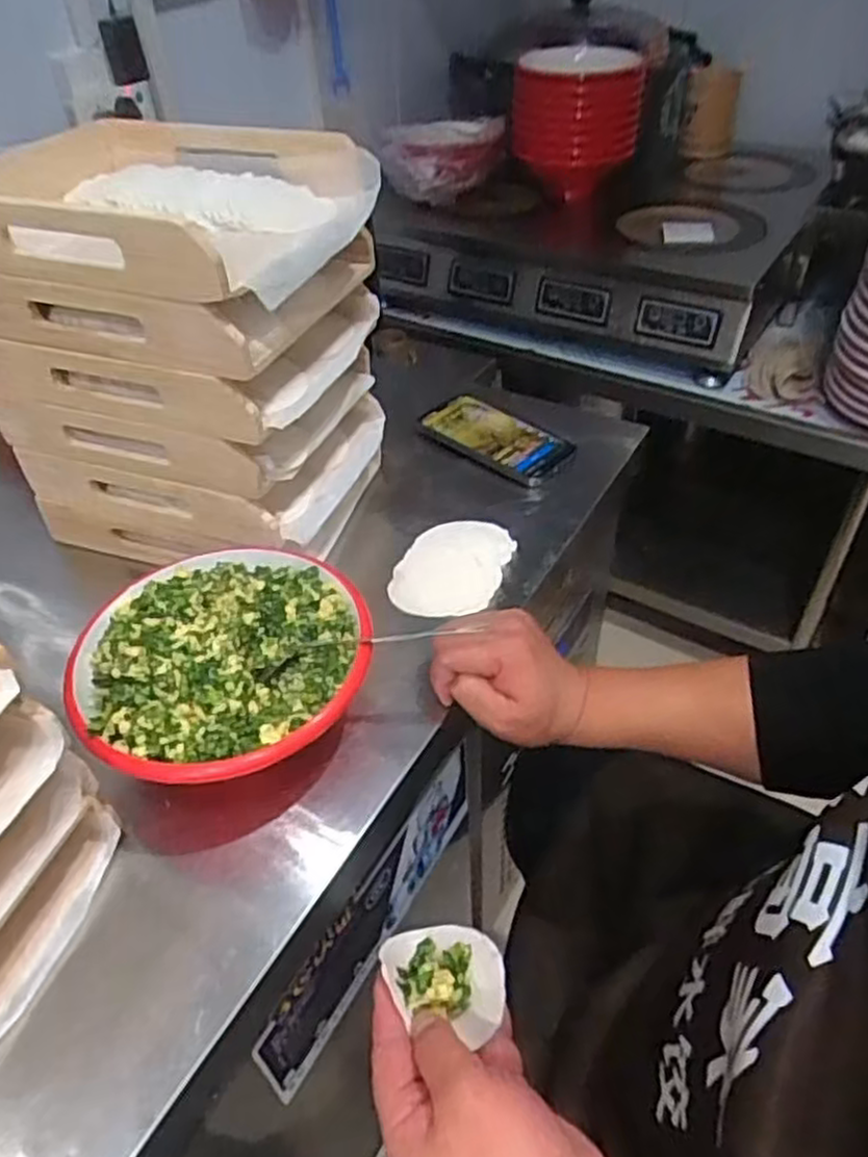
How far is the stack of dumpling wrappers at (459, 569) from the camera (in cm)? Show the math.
Edges: (393, 567), (507, 567)
Physical size ≈ 9.8 cm
Size in pixels = 507 − 393 = 114 px
Focal length ≈ 770 px
Distance from the camera = focal length × physical size ÷ size in pixels = 770 × 9.8 ÷ 114 = 66.2 cm
